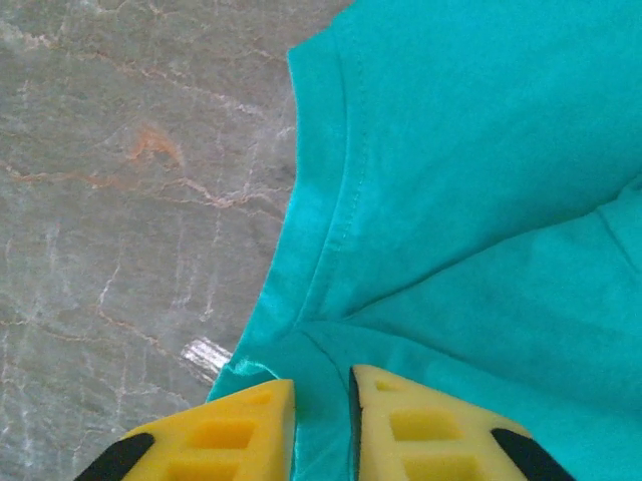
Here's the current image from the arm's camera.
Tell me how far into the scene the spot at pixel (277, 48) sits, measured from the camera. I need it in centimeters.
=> The camera is 12.8 centimeters from the spot at pixel (277, 48).
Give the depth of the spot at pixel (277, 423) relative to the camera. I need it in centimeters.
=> 6.8 centimeters.
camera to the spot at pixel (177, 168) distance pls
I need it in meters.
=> About 0.135 meters from the camera.
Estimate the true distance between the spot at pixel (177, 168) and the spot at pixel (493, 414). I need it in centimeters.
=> I'd say 11.6 centimeters.
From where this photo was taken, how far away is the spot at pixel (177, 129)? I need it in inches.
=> About 5.3 inches from the camera.
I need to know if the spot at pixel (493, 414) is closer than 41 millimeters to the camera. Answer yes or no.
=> No.
